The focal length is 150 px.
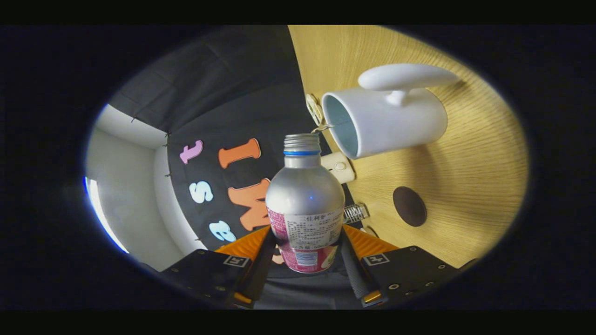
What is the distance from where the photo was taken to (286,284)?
779 mm

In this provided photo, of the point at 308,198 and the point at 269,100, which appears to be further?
the point at 269,100

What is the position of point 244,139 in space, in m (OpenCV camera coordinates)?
(-0.291, -0.202, 0.724)

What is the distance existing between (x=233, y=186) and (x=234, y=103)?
0.531 m

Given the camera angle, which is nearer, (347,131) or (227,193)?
(347,131)

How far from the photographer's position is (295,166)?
0.337 ft

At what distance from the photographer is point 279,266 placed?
2.570ft

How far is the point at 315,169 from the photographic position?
10.3 centimetres

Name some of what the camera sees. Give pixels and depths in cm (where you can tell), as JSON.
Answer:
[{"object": "table", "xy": [475, 177]}, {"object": "bottle", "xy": [304, 204], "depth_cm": 9.3}, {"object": "dark coaster", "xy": [409, 205]}]

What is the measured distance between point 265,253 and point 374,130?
122 mm

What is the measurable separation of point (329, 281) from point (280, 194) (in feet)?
3.446

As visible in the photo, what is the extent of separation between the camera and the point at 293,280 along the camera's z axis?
2.553 ft

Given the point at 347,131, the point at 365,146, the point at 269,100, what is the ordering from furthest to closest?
the point at 269,100 > the point at 347,131 > the point at 365,146

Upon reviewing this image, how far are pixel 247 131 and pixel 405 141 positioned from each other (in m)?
0.756

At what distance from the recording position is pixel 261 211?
29.92 inches

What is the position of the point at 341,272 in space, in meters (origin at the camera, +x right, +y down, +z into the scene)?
(0.257, 0.721, 0.748)

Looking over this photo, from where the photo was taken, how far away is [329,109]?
110mm

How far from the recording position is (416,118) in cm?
6.7
